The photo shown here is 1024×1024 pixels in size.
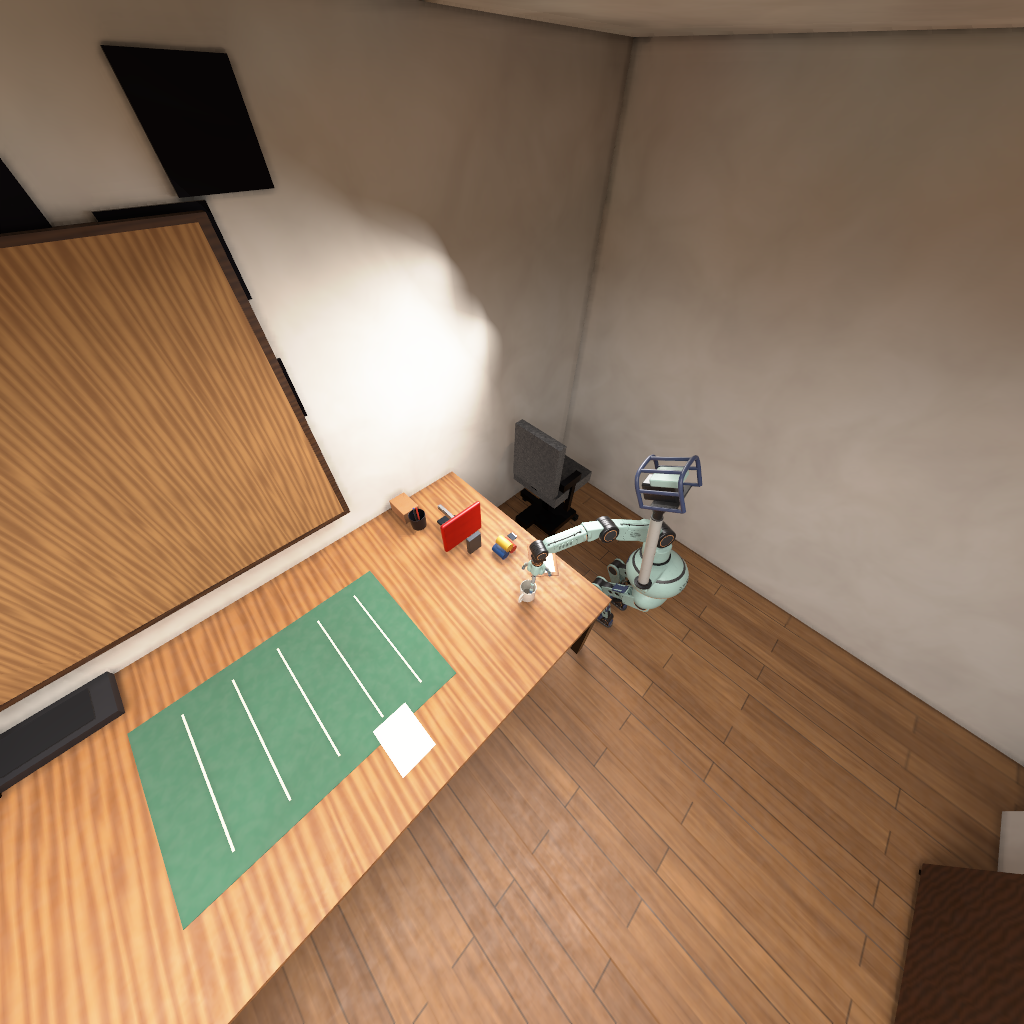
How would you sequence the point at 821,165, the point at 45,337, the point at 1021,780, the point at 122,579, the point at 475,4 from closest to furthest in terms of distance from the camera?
the point at 45,337, the point at 475,4, the point at 122,579, the point at 821,165, the point at 1021,780

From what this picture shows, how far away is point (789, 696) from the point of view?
2.360 metres

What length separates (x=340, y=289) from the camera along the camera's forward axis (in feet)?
4.655

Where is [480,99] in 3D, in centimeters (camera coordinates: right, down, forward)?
(-12.2, -159.2, 139.4)

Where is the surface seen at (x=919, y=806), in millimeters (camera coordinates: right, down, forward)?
(2270, 1641, 2013)

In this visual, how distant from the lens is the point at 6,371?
94.1 centimetres

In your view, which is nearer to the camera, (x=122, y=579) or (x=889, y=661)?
(x=122, y=579)

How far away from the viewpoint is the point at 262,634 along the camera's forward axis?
1.777 meters

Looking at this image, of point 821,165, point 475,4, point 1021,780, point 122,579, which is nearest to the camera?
point 475,4

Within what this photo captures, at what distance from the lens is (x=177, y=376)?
46.77 inches

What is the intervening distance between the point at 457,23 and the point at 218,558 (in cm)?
222.9

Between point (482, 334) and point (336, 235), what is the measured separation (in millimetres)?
880

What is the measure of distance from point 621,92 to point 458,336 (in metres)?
1.440

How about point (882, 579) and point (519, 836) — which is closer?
point (519, 836)

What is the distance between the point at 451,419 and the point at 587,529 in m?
1.146

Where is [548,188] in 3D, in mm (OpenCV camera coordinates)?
(185, -1637, 1828)

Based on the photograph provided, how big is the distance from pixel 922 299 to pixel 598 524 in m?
1.612

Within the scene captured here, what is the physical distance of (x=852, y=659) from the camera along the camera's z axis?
252.9 centimetres

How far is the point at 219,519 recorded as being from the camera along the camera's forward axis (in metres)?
1.547

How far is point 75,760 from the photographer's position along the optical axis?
1433mm

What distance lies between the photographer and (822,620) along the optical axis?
2.575m

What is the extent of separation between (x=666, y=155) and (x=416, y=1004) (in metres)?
4.088
